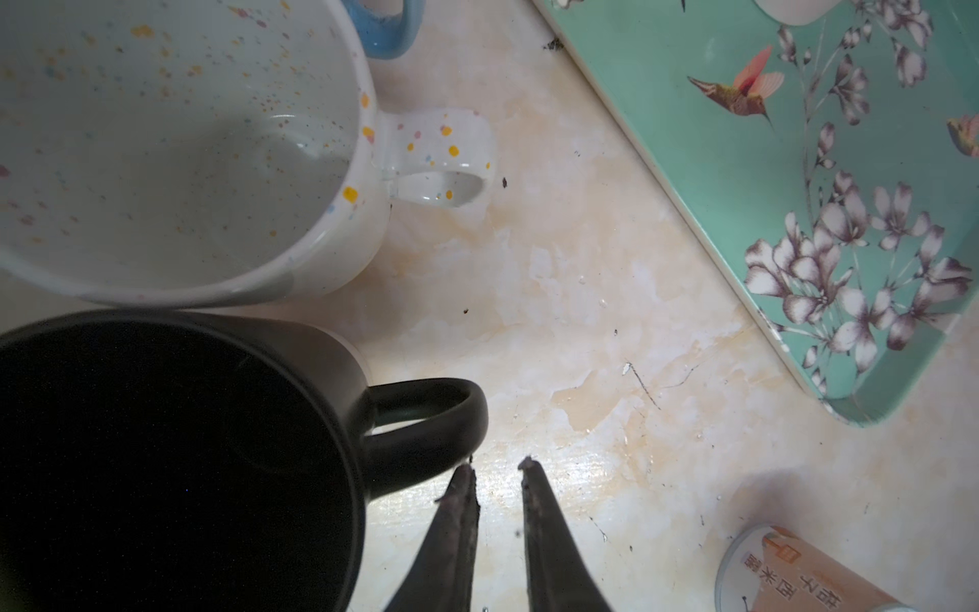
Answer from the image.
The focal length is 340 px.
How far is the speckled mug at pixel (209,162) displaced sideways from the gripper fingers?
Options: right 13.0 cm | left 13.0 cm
left 13.0 cm

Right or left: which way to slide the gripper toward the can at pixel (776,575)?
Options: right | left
right

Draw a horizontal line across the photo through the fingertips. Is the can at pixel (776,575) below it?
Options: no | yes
yes

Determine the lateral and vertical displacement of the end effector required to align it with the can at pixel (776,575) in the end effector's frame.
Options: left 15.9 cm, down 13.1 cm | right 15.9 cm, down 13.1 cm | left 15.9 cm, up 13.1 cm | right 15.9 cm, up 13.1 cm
right 15.9 cm, down 13.1 cm

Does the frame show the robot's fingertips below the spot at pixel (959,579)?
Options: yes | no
no

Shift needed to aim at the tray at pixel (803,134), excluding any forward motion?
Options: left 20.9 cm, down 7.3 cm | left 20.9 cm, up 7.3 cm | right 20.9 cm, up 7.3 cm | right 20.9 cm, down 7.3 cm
right 20.9 cm, up 7.3 cm

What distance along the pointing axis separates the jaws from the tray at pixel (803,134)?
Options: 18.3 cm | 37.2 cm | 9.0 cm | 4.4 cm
18.3 cm

